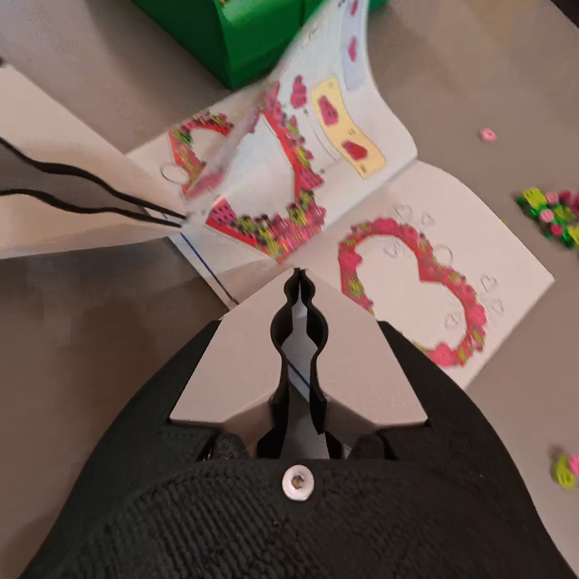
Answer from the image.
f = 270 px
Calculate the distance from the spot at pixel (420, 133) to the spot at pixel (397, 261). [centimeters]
11.5 centimeters
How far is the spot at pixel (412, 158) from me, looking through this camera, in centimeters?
19.6 centimeters
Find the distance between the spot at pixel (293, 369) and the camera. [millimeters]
146 millimeters
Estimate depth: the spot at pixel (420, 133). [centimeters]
20.6 centimeters
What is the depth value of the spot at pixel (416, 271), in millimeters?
165 millimeters
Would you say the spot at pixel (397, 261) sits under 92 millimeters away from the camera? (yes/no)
No
